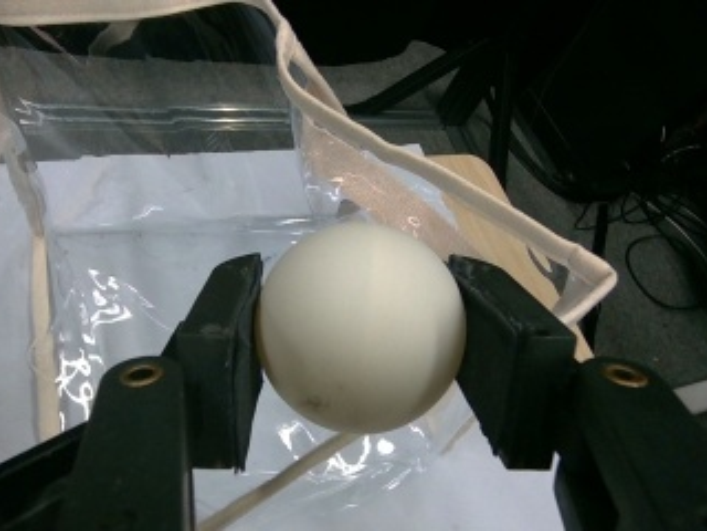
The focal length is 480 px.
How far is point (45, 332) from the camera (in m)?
0.303
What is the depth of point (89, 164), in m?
0.370
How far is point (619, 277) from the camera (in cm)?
133.2
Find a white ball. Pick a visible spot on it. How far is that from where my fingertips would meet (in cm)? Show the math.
Where the fingertips would meet: at (353, 293), depth ~ 11.2 cm
White ball: at (359, 326), depth ~ 7.9 cm
Ahead = object depth - fingertip depth = 7.9 - 11.2 = -3.3 cm
Right of the fingertips ~ -0.2 cm
Down from the fingertips ~ 0.4 cm
Distance = sqrt(ahead**2 + right**2 + down**2) = sqrt((-3.3)**2 + (-0.2)**2 + 0.4**2) = 3.3 cm
